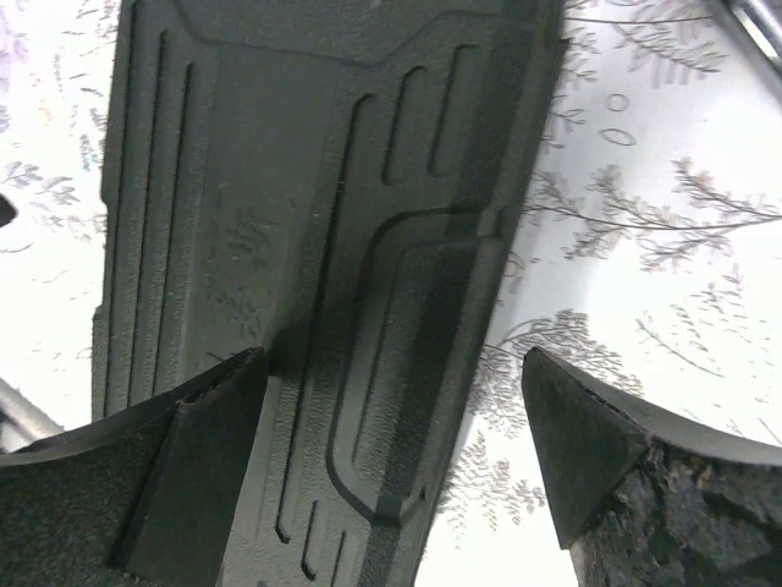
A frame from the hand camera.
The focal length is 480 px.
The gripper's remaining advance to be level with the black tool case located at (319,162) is 3 cm.
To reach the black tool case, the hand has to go left.
